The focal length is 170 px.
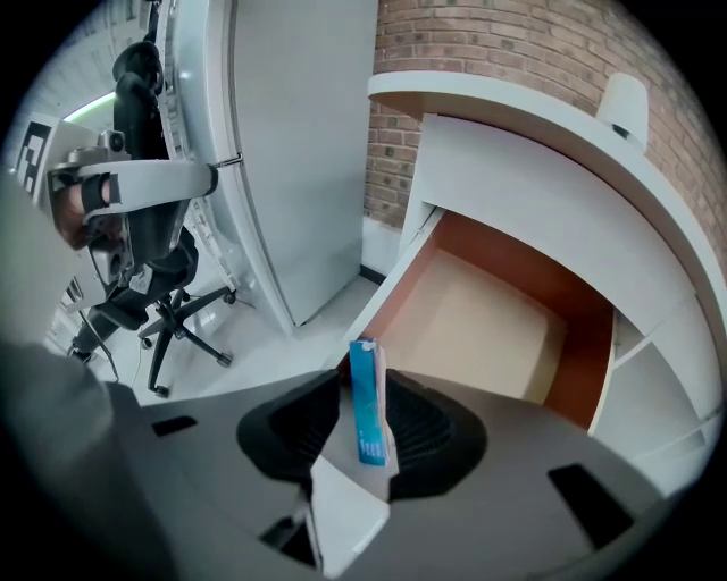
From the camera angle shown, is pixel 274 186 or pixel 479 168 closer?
pixel 479 168

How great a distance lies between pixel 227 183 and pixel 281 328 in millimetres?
551

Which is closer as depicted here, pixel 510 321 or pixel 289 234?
pixel 510 321

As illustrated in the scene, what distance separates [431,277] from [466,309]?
0.240 feet

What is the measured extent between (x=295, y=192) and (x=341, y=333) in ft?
1.91

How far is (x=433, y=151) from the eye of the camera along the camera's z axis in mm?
116

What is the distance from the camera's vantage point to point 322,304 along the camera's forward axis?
31.68 inches

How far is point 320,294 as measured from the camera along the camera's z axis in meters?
0.76

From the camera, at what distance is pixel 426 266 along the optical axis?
265 millimetres

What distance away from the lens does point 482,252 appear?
0.23 m

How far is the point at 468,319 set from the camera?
0.23 m

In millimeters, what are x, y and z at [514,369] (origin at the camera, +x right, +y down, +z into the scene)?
(211, 114, 182)

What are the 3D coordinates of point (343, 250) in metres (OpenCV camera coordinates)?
(-0.091, -0.175, 0.761)

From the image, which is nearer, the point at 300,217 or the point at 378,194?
the point at 300,217

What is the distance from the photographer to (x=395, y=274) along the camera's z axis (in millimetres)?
174

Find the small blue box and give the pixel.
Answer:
(367,414)

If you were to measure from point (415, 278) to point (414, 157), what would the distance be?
1.902ft

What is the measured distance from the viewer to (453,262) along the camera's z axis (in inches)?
10.47
